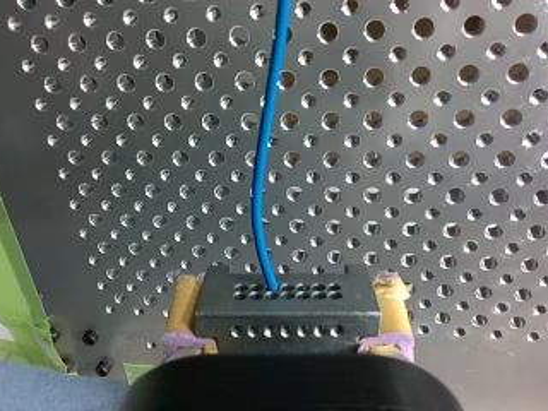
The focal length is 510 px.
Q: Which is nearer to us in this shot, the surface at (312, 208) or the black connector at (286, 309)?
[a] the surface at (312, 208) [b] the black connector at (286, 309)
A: b
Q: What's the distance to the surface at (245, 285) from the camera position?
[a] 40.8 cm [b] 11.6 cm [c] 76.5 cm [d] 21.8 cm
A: b
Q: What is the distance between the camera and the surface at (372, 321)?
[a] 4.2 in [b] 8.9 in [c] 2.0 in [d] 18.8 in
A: a
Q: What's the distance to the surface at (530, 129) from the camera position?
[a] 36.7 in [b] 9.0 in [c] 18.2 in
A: b
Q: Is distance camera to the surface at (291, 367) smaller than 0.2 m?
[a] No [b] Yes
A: b
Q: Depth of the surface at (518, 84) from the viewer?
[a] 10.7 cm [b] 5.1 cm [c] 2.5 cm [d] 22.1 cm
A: d
